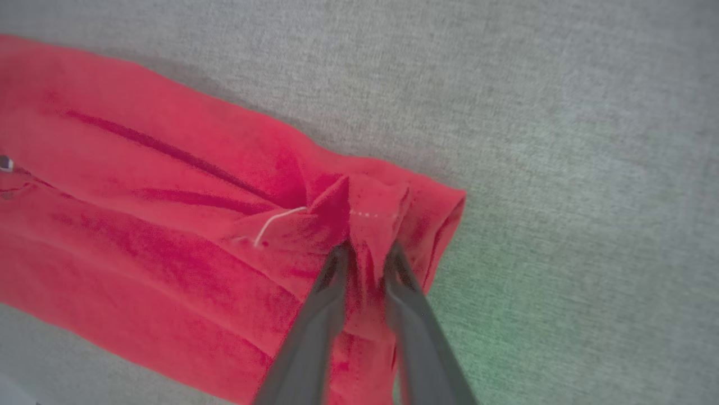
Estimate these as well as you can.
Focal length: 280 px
### distance camera the spot at pixel (100,284)
[inches]
5.3

### How far does the camera sit from the spot at pixel (421,273)? [inches]
3.9

### Where along the depth axis is the spot at pixel (582,149), counting from the camera? [inches]
4.0

### How far back from the lens is the spot at pixel (635,163)? [inches]
3.9

### Along the viewing direction, how far away is the spot at pixel (336,129)? [inches]
4.6

### If you stretched a string from the spot at pixel (635,163) straight to the spot at pixel (421,273), how long would it be? [inches]
3.5

### How far back from the lens is the spot at pixel (327,71)? [inches]
4.7

### What distance is the spot at pixel (583,390) from the camera at? [inches]
4.0

